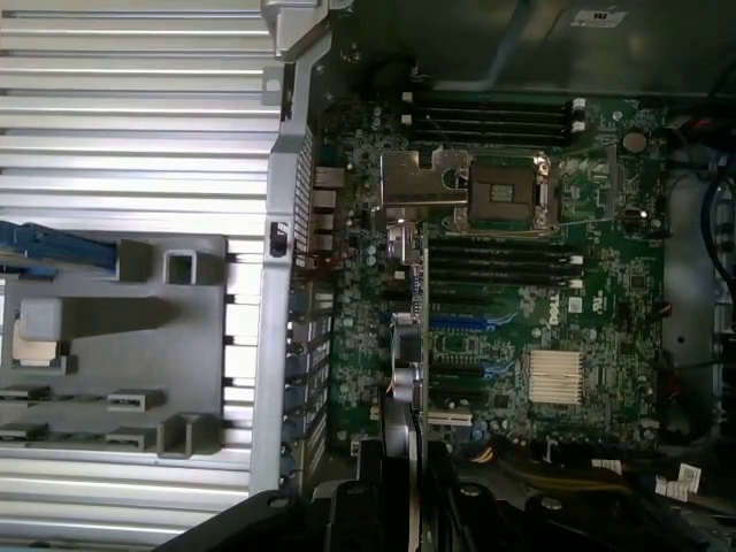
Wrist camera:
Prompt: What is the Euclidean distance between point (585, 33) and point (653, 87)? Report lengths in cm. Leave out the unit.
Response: 11.1

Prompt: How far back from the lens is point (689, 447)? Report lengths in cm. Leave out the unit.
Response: 37.7

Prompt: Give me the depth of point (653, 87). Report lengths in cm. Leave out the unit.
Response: 38.0

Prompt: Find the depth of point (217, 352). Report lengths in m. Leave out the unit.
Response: 0.425

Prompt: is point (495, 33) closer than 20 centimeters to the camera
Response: No

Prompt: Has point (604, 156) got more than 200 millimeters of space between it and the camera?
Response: Yes

